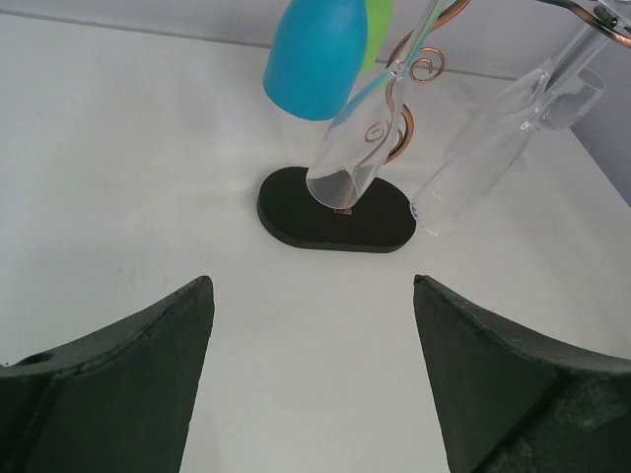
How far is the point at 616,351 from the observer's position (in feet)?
1.751

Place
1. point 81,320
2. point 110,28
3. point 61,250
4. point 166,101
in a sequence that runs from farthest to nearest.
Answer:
point 110,28 → point 166,101 → point 61,250 → point 81,320

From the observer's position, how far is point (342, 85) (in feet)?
1.065

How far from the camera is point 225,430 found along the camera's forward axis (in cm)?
34.7

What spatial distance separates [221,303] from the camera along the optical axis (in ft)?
1.341

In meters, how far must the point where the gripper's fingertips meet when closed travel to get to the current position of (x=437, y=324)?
0.050

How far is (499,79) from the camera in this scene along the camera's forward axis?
879 millimetres

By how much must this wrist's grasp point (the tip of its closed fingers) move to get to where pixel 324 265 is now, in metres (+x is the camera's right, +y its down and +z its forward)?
(0.010, 0.016, 0.322)

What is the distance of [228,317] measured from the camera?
15.84 inches

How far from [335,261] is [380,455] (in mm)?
216

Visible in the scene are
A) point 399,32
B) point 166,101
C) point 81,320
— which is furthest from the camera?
point 399,32

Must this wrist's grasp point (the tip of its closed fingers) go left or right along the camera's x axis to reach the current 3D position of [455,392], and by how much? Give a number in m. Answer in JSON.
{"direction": "right", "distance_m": 0.040}

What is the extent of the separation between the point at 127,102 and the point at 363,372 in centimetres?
46.5

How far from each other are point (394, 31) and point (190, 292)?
77.9 cm

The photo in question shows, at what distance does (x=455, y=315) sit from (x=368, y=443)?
0.327m

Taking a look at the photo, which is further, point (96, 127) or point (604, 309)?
point (604, 309)

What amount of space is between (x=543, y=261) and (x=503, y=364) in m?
0.599

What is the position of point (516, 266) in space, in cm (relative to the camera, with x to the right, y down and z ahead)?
(29.4, 4.4, 56.7)

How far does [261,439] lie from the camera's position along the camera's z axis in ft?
1.153

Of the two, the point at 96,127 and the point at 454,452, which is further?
the point at 96,127

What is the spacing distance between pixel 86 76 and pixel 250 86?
0.232m

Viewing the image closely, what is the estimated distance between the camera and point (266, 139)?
21.98 inches

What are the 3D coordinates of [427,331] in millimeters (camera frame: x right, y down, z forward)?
(37, 32, 130)

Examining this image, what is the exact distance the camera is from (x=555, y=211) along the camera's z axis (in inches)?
26.29

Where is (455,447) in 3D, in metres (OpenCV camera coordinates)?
(0.038, 0.059, 0.106)

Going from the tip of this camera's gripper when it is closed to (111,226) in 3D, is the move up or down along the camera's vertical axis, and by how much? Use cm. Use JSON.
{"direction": "up", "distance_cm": 3.1}

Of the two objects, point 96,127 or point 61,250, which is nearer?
point 61,250
